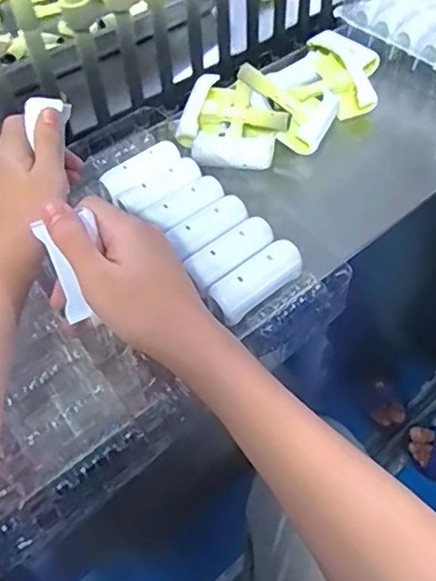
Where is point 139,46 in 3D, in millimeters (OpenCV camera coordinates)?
(-78, -239, 533)

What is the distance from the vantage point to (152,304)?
0.346 m

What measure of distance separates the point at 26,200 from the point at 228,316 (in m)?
0.165

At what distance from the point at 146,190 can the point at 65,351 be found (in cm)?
15.4

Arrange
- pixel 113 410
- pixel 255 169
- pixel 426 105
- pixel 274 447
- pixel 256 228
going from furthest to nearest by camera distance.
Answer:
pixel 426 105 → pixel 255 169 → pixel 256 228 → pixel 113 410 → pixel 274 447

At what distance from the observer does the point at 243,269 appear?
0.424 meters

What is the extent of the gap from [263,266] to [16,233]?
0.574ft

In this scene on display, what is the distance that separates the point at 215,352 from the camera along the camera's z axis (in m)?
0.343

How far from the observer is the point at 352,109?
563 mm

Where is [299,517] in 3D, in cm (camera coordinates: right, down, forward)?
(4.3, 11.9, 32.2)

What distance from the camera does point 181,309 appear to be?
34.4 cm

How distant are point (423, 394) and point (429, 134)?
810 millimetres

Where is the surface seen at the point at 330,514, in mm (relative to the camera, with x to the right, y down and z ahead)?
(60, 117, 319)

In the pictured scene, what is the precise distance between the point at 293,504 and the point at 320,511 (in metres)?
0.014

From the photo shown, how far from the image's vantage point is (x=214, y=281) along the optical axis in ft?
1.395

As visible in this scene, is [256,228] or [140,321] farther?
[256,228]

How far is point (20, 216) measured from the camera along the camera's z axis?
1.285 ft

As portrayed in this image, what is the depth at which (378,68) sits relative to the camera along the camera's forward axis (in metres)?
0.627

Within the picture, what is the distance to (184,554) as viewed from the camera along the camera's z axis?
1023mm

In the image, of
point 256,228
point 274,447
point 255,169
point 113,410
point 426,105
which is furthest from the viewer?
point 426,105

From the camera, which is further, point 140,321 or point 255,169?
point 255,169

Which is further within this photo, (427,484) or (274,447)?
(427,484)

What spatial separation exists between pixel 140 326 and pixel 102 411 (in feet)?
0.255
